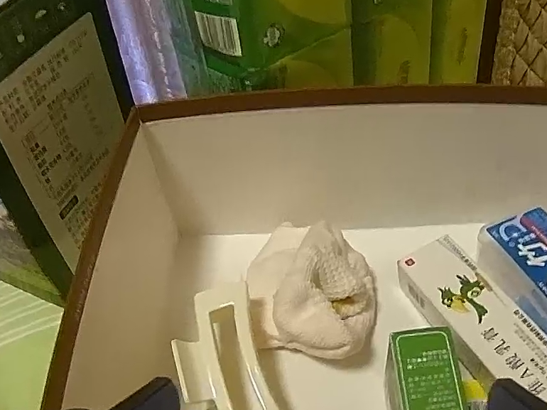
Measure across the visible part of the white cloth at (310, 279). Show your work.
Physical size ≈ 7.9 cm
Edge pixels: (307, 228), (315, 356)
Apparent size = √((315 - 307)² + (356 - 228)²) = 128 px
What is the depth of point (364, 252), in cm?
39.0
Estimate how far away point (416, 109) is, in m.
0.31
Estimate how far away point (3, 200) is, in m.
0.27
